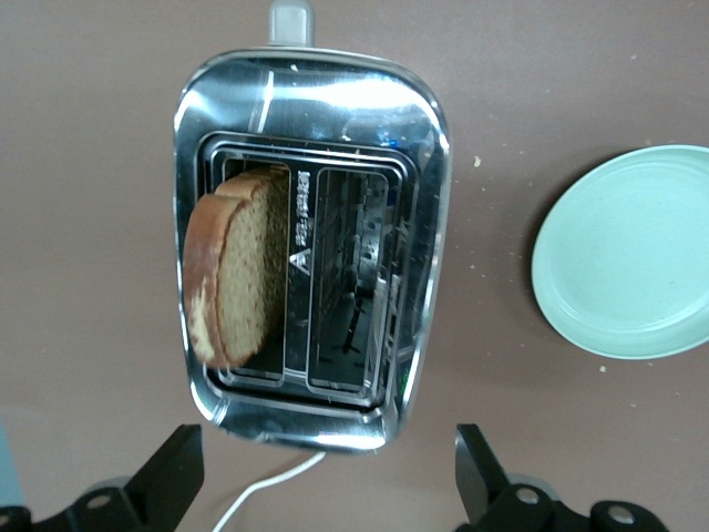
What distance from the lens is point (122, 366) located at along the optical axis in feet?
1.693

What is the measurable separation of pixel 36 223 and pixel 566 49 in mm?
547

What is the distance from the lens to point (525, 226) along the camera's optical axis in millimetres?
401

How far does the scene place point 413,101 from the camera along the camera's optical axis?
20.8 centimetres

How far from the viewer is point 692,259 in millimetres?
386

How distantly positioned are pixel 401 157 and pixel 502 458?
421mm

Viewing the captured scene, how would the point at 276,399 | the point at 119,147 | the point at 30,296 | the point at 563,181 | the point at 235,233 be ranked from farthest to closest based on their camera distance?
the point at 30,296 → the point at 119,147 → the point at 563,181 → the point at 276,399 → the point at 235,233

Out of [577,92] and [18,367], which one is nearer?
[577,92]

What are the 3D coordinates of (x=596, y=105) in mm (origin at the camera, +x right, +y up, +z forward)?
(201, 140, 359)

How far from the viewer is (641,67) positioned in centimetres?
34.6

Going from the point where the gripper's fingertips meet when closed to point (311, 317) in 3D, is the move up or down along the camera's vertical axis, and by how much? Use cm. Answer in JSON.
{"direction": "up", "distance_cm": 3.4}

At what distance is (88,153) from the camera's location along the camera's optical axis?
425mm

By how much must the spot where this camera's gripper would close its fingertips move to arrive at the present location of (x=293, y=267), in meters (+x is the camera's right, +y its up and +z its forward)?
(-0.027, 0.064, 0.083)

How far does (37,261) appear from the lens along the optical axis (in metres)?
0.477

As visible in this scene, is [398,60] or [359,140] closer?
[359,140]

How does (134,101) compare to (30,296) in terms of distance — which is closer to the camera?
(134,101)

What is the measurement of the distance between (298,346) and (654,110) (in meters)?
0.349

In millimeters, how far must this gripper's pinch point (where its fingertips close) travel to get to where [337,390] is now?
112

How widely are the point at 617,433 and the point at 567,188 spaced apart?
0.284m

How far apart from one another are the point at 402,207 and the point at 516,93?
212mm

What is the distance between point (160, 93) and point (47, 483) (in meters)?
0.575

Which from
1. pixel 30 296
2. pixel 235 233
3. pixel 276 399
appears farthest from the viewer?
pixel 30 296

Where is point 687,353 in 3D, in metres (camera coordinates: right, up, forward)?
(0.330, -0.082, 0.427)

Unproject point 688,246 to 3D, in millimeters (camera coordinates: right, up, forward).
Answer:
(297, 22, 382)

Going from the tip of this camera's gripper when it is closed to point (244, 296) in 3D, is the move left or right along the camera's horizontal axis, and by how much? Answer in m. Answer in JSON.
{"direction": "left", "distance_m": 0.053}

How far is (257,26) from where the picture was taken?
0.368 metres

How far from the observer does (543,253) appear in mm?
391
